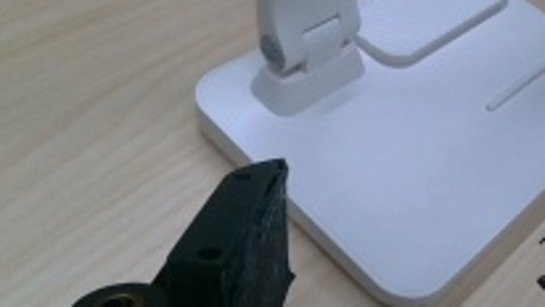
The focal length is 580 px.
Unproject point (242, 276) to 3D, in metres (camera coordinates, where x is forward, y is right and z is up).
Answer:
(0.079, -0.004, -0.017)

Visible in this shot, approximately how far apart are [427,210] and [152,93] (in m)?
0.125

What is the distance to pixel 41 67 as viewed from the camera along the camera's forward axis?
0.260 metres

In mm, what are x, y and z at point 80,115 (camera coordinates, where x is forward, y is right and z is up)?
(242, -73, 15)

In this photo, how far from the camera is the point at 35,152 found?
0.230 m

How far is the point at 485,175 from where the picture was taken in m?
0.206

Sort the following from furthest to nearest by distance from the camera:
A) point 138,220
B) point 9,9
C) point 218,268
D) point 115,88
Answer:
point 9,9 > point 115,88 > point 138,220 > point 218,268

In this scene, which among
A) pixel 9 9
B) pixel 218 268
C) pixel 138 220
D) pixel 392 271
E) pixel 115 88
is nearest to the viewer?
pixel 218 268

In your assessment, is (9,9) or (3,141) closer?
(3,141)

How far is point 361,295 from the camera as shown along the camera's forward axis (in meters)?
0.189

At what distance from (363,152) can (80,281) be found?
0.341ft

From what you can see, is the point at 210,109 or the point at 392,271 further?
the point at 210,109

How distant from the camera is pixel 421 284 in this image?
177 mm

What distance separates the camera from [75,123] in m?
0.239

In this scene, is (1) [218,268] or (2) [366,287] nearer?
(1) [218,268]

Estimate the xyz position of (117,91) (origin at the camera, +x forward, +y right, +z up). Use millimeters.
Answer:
(252, -62, 25)

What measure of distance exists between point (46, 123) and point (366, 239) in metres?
0.133

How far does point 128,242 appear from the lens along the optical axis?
0.204 meters

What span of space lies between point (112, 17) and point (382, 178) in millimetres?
154

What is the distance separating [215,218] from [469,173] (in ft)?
0.475

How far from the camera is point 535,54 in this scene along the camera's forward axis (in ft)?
0.820

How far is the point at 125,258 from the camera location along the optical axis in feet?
0.656

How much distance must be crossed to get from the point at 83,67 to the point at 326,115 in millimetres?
108
